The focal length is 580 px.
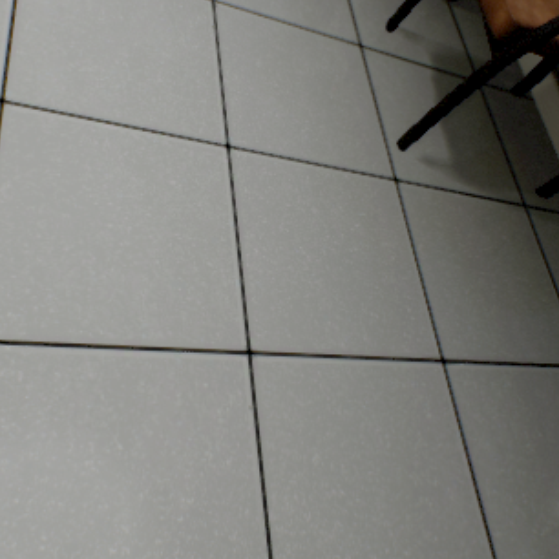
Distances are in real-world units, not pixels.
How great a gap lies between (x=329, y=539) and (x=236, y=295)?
48cm

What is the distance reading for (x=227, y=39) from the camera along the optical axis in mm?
1511

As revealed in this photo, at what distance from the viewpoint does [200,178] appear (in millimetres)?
1280

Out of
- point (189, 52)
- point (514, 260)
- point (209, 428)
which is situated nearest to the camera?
point (209, 428)

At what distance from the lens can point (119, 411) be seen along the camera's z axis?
1.00 meters

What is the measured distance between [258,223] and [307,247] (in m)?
0.13

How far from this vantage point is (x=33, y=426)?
925 mm

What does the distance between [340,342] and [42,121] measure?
0.78 m

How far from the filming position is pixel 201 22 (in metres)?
1.49

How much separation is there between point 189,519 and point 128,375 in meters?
0.26

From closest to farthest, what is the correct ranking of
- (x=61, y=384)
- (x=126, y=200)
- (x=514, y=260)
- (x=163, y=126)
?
(x=61, y=384), (x=126, y=200), (x=163, y=126), (x=514, y=260)

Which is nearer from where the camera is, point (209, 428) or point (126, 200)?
point (209, 428)

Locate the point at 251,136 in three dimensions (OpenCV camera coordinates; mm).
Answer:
(-73, -359, 1408)

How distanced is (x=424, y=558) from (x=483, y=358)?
498mm

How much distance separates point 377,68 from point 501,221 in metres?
0.59

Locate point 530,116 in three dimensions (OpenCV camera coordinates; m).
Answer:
(0.89, -0.59, 2.10)

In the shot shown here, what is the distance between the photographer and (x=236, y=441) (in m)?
1.08

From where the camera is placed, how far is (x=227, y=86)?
144 cm

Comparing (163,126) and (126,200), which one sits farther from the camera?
(163,126)

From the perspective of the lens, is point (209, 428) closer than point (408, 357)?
Yes

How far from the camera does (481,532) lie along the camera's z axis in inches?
49.9

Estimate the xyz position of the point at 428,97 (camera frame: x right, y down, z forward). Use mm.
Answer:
(467, -586, 1846)

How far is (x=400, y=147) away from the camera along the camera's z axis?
165 centimetres
